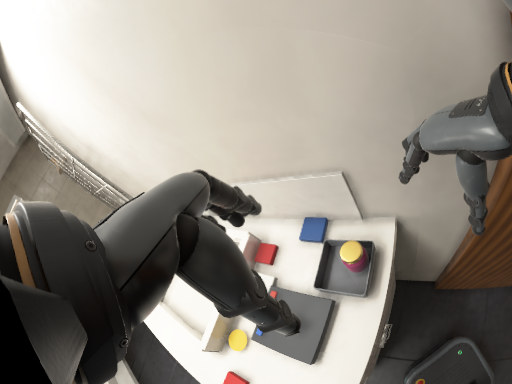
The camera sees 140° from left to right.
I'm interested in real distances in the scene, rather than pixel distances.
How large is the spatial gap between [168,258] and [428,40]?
1.067ft

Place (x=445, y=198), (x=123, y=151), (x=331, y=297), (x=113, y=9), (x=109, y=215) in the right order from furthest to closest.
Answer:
1. (x=123, y=151)
2. (x=331, y=297)
3. (x=445, y=198)
4. (x=113, y=9)
5. (x=109, y=215)

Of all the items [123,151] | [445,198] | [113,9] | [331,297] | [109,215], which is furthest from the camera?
[123,151]

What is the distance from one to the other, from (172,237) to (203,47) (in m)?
0.324

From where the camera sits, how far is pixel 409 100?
22.8cm

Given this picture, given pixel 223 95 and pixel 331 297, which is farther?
pixel 331 297

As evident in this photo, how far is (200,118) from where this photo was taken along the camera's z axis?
1.430ft

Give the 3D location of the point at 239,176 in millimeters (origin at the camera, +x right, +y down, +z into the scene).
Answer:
(-48, -45, 607)

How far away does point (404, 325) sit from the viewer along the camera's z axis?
848mm

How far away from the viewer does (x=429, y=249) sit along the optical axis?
0.574 meters

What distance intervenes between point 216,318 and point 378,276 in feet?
1.586

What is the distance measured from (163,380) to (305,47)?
2863 millimetres

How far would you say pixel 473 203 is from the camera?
0.376 feet

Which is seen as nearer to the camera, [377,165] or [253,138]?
[377,165]

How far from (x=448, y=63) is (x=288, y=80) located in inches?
9.48

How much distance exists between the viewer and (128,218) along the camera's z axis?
65 mm

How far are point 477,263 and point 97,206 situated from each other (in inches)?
134.41

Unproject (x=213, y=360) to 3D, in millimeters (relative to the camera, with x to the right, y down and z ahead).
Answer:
(-146, 579, 548)

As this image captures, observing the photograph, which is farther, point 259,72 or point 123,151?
point 123,151

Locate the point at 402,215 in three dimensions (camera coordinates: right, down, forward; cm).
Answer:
(40.0, 6.4, 47.4)

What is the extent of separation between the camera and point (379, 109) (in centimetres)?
26.7

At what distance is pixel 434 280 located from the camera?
2.829 ft

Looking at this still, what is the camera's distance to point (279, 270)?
2.074ft
